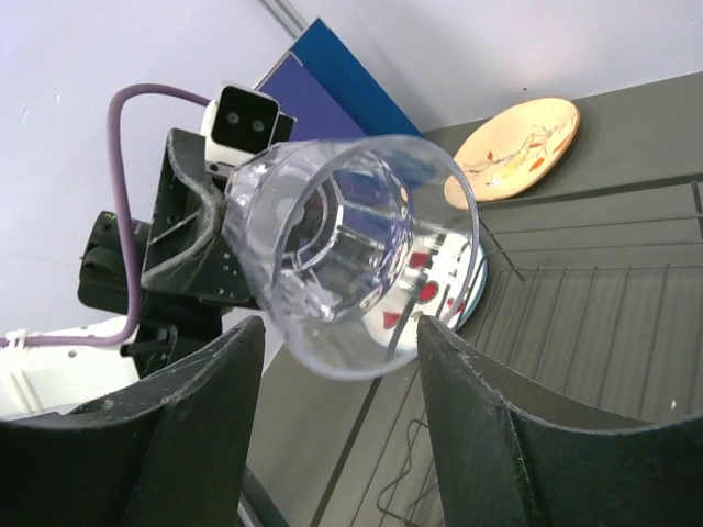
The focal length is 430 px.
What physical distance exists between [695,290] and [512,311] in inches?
6.62

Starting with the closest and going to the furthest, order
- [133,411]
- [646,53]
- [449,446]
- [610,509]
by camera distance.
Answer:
[610,509] < [133,411] < [449,446] < [646,53]

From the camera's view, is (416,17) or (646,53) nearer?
(646,53)

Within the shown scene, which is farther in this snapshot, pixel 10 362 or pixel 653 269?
pixel 653 269

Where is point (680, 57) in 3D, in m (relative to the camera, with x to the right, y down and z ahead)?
(0.389, -0.248, 0.503)

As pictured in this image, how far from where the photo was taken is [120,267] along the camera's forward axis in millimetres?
309

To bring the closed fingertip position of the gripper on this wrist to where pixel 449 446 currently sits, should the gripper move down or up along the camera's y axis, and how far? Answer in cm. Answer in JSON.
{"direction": "down", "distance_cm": 2.4}

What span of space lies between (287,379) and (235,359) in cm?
63.0

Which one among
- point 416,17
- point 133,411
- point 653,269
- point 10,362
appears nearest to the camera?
point 133,411

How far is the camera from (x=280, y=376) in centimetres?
73.2

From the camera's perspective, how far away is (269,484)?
1.940ft

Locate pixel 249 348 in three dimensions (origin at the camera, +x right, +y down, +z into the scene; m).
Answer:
(-0.029, 0.024, 0.125)

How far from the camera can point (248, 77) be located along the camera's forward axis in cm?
78.4

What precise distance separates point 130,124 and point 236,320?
1.249 feet

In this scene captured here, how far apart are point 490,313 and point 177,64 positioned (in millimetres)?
641

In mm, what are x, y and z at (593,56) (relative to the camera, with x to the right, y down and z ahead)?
(319, -277, 560)

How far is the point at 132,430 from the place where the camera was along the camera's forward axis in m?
0.058

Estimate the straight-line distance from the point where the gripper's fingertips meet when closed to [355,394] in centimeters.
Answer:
45.7

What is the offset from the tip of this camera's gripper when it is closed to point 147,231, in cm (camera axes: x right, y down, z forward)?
(-14.2, -4.6, 15.7)

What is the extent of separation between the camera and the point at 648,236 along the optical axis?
427 mm

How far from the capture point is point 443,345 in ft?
0.373

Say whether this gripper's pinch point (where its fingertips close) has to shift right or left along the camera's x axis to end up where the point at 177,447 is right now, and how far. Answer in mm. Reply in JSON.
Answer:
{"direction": "left", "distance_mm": 26}

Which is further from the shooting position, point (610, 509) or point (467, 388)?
point (467, 388)

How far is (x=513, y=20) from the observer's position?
0.578 meters

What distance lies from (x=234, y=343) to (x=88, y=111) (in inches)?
28.15

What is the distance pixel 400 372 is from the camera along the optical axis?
21.57 inches

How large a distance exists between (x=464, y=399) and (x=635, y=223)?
0.452 meters
